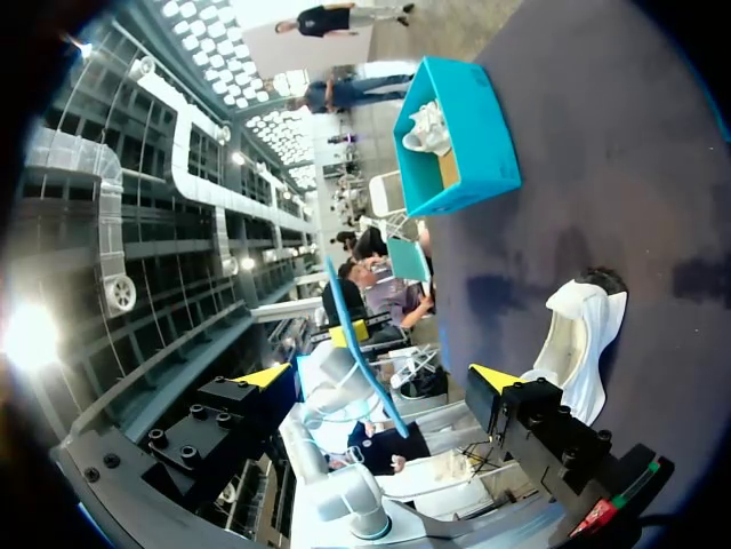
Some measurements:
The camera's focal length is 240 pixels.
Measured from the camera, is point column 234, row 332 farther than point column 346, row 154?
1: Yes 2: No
2
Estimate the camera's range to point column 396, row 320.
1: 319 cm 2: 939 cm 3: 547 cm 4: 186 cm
4
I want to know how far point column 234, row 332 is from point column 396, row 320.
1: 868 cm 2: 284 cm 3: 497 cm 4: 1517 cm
3
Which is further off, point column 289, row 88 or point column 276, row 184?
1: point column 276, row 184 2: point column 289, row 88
1
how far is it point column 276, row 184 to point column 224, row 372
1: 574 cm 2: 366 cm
1
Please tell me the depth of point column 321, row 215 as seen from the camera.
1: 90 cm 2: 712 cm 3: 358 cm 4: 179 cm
2
